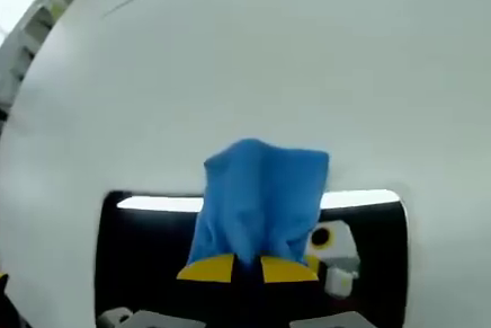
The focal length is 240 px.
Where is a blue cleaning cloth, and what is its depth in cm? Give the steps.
Pixel: (262, 194)
Endpoints: (204, 198), (317, 218)
Apparent span = √((317 - 204)² + (218 - 198)²) = 115 px
Physical span ≈ 6.2 cm
Distance from the camera = focal length · physical span / apparent span = 240 · 6.2 / 115 = 12.9 cm
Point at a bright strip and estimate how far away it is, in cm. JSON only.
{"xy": [363, 197], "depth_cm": 12.1}
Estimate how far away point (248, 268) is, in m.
0.100
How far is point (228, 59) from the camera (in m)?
0.202
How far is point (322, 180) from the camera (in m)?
0.124
